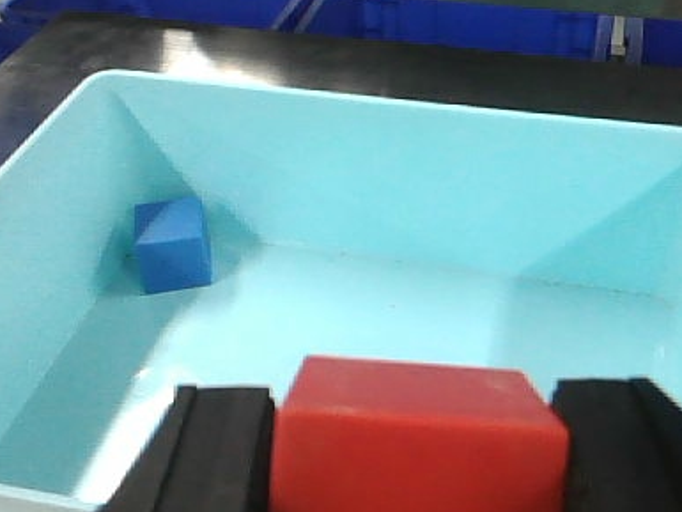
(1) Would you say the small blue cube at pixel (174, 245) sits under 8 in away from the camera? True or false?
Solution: False.
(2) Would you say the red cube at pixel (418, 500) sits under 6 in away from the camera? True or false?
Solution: True.
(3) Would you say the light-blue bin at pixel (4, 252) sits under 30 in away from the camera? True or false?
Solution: True.
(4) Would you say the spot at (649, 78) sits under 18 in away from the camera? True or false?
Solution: False.
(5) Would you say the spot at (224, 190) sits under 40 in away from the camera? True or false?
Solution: True.
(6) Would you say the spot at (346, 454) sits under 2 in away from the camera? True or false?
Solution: False.
